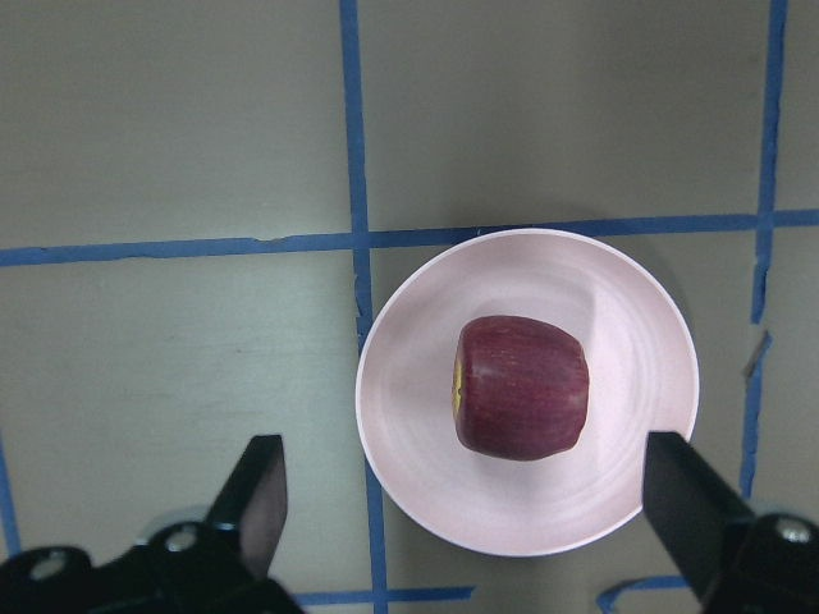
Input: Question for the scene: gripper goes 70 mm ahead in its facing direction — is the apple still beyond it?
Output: Yes
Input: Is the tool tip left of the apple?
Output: Yes
